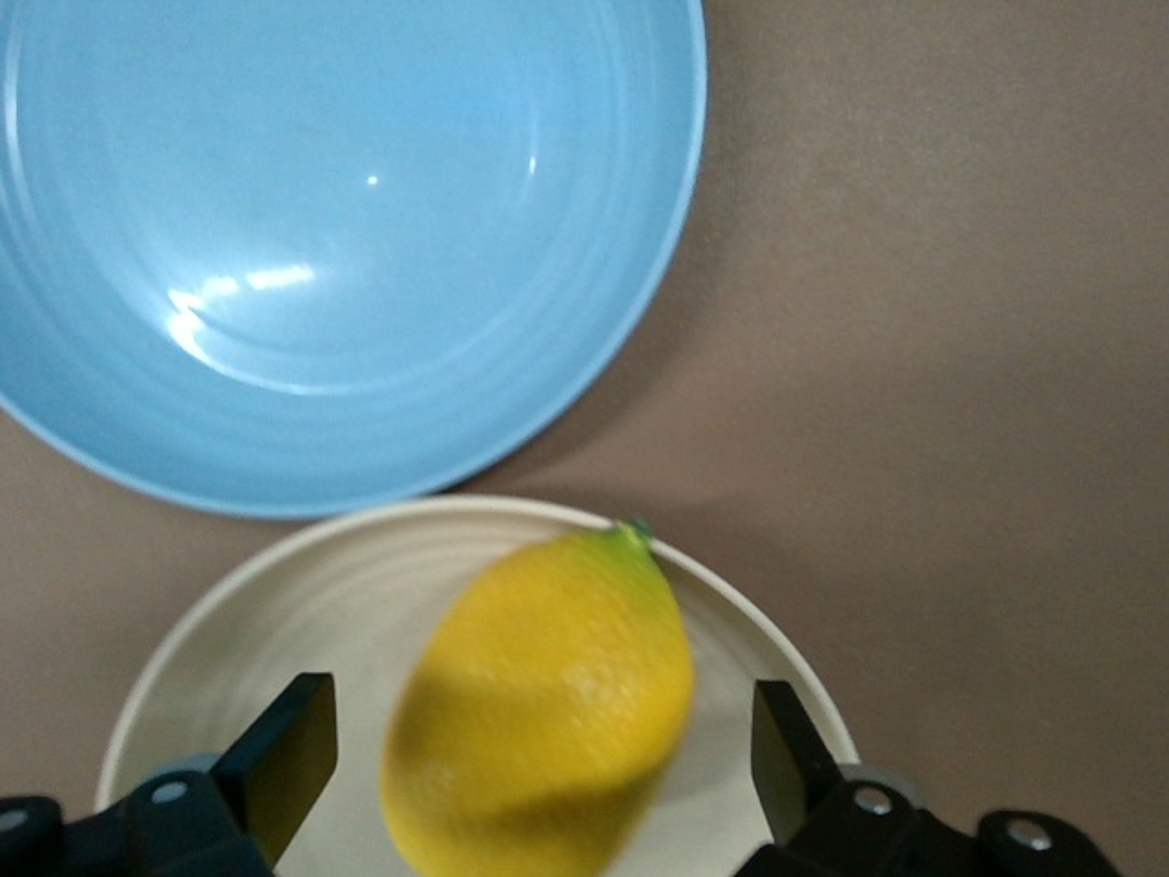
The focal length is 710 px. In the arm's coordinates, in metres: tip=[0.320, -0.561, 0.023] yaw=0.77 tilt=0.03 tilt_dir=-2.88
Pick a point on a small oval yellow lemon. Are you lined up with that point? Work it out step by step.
Small oval yellow lemon: pixel (543, 722)
Going straight down, the gripper lands at: (545, 713)
Gap right in the image ≈ 0.003 m
Gap up in the image ≈ 0.013 m
Image right, in the arm's axes = (cos(yaw), sin(yaw)) = (cos(0.77), sin(0.77)) = (0.718, 0.696)
Image up, in the arm's axes = (-sin(yaw), cos(yaw)) = (-0.696, 0.718)
Move = gap right * image right + gap up * image up = 0.003 * (0.718, 0.696) + 0.013 * (-0.696, 0.718) = (-0.007, 0.011) m
Target = tip + move = (0.320, -0.561) + (-0.007, 0.011) = (0.313, -0.550) m
Distance to move = sqrt((-0.007)^2 + 0.011^2) = 0.013 m
Lined up (within 0.02 m)? 0.013 < 0.02, so yes
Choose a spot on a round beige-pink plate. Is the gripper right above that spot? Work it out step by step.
Round beige-pink plate: pixel (349, 603)
Going straight down, the gripper lands at: (545, 713)
Gap right in the image ≈ -0.051 m
Gap up in the image ≈ 0.023 m
Image right, in the arm's axes = (cos(yaw), sin(yaw)) = (cos(0.77), sin(0.77)) = (0.718, 0.696)
Image up, in the arm's axes = (-sin(yaw), cos(yaw)) = (-0.696, 0.718)
Move = gap right * image right + gap up * image up = -0.051 * (0.718, 0.696) + 0.023 * (-0.696, 0.718) = (-0.053, -0.019) m
Target = tip + move = (0.320, -0.561) + (-0.053, -0.019) = (0.267, -0.580) m
Distance to move = sqrt((-0.053)^2 + (-0.019)^2) = 0.056 m
Lined up (within 0.02 m)? 0.056 >= 0.02, so no
